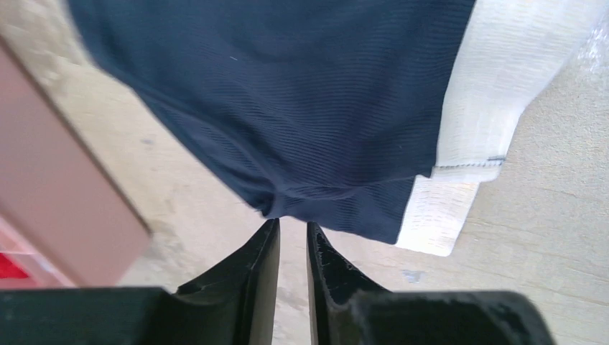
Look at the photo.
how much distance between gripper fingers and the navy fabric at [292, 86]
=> Around 0.074 m to the navy fabric at [292, 86].
